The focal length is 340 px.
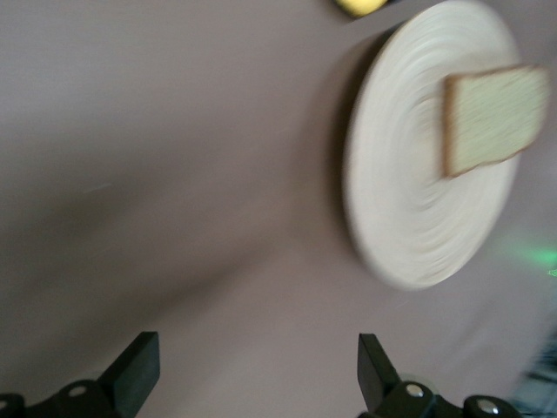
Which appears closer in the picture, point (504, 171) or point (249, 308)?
point (249, 308)

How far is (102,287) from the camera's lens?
0.231 meters

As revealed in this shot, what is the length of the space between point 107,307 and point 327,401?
0.283 m

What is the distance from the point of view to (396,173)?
0.348 meters

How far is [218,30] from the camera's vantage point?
0.238m

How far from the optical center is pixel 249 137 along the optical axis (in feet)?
0.881

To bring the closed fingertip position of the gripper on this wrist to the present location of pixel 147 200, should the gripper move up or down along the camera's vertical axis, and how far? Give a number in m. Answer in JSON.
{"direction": "up", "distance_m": 0.071}

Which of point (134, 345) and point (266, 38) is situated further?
point (266, 38)

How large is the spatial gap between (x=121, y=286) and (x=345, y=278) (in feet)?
0.736

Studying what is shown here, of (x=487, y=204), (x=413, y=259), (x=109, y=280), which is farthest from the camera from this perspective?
(x=487, y=204)

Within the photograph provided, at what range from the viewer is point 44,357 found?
221mm

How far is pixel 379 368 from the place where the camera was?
0.387 feet

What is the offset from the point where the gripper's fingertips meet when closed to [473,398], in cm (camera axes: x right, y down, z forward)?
(6.8, -0.7, -6.4)

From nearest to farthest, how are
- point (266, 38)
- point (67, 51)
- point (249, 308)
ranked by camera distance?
point (67, 51) → point (266, 38) → point (249, 308)

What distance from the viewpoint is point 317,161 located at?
0.311 metres

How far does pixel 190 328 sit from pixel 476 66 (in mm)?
410

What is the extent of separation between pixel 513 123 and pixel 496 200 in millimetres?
117

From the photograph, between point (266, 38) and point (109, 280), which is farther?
point (266, 38)

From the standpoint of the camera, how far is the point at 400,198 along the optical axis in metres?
0.359

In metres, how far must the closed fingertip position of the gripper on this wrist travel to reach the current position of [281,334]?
0.177

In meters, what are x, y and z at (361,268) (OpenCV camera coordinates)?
(0.090, 0.062, 0.377)

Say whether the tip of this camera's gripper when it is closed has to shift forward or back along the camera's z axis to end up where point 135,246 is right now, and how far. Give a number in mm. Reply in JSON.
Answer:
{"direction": "forward", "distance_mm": 74}

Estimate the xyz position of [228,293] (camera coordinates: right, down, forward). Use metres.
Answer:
(-0.045, 0.068, 0.288)

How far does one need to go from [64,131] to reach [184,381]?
214mm

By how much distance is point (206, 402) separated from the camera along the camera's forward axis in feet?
0.983

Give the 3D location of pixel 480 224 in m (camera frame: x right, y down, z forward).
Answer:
(0.276, 0.016, 0.462)

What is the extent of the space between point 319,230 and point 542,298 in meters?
0.683
